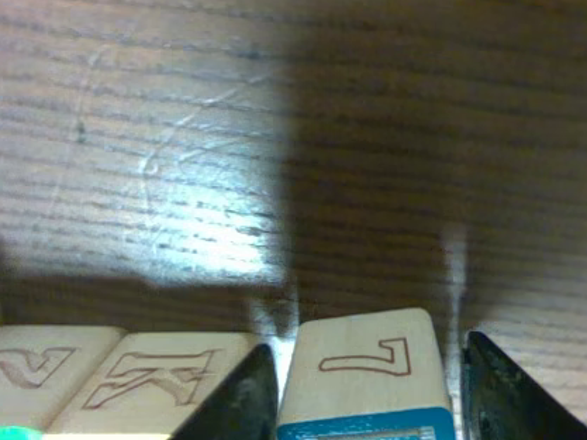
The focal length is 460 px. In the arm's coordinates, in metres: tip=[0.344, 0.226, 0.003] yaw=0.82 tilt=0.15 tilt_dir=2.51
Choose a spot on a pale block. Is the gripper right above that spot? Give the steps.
Pale block: at (365, 413)
Going straight down, the gripper lands at: (358, 380)
Offset right in the picture ≈ 0.002 m
Offset up in the picture ≈ 0.008 m (measured parallel to the ground, though from here the point appears below the landing spot)
Picture right, in the arm's axes = (cos(yaw), sin(yaw)) = (cos(0.82), sin(0.82)) = (0.682, 0.731)
Picture up, in the arm's axes = (-sin(yaw), cos(yaw)) = (-0.731, 0.682)
Move = offset right * picture right + offset up * picture up = 0.002 * (0.682, 0.731) + 0.008 * (-0.731, 0.682) = (-0.004, 0.007) m
New position = tip + move = (0.344, 0.226) + (-0.004, 0.007) = (0.340, 0.233) m
Distance to move = sqrt((-0.004)^2 + 0.007^2) = 0.008 m
Lined up (within 0.02 m)? 0.008 < 0.02, so yes
